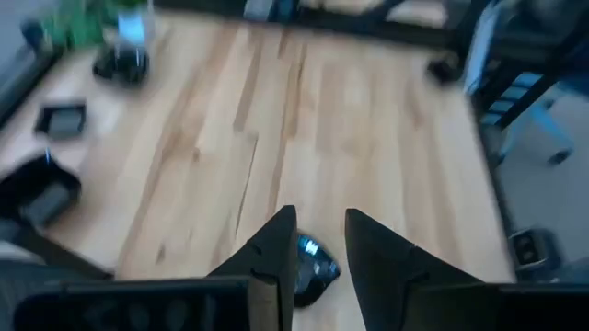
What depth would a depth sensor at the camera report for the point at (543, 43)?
Close to 0.627 metres.
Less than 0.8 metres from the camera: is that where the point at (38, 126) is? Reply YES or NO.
YES
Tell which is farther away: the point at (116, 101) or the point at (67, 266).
The point at (116, 101) is farther.
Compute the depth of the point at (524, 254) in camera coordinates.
Its depth is about 0.367 metres.
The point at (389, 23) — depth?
Depth: 0.622 metres.
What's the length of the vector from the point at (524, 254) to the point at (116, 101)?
Straight line: 0.617 metres.
